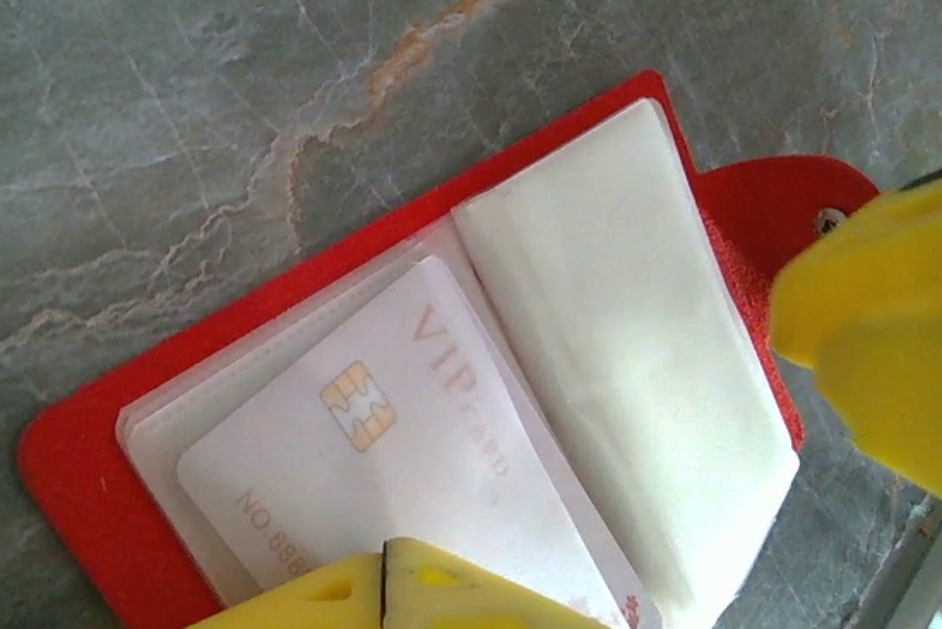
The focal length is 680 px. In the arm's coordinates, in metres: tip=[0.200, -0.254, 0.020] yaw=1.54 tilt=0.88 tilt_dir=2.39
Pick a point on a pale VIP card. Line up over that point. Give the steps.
Pale VIP card: pixel (360, 449)
Spot straight below the gripper: (348, 569)
Offset right in the image ~ -0.003 m
Offset up in the image ~ 0.018 m
Image right, in the arm's axes = (cos(yaw), sin(yaw)) = (cos(1.54), sin(1.54)) = (0.031, 1.000)
Image up, in the arm's axes = (-sin(yaw), cos(yaw)) = (-1.000, 0.031)
Move = offset right * image right + offset up * image up = -0.003 * (0.031, 1.000) + 0.018 * (-1.000, 0.031) = (-0.018, -0.002) m
New position = tip + move = (0.200, -0.254) + (-0.018, -0.002) = (0.182, -0.256) m
Distance to move = sqrt((-0.018)**2 + (-0.002)**2) = 0.018 m
Lined up before moving (within 0.02 m)? 0.018 < 0.02, so yes
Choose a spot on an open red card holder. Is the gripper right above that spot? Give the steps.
Open red card holder: pixel (77, 467)
Spot straight below the gripper: (348, 569)
Offset right in the image ~ -0.041 m
Offset up in the image ~ 0.017 m
Image right, in the arm's axes = (cos(yaw), sin(yaw)) = (cos(1.54), sin(1.54)) = (0.031, 1.000)
Image up, in the arm's axes = (-sin(yaw), cos(yaw)) = (-1.000, 0.031)
Move = offset right * image right + offset up * image up = -0.041 * (0.031, 1.000) + 0.017 * (-1.000, 0.031) = (-0.018, -0.040) m
New position = tip + move = (0.200, -0.254) + (-0.018, -0.040) = (0.182, -0.294) m
Distance to move = sqrt((-0.018)**2 + (-0.040)**2) = 0.044 m
Lined up (within 0.02 m)? 0.044 >= 0.02, so no
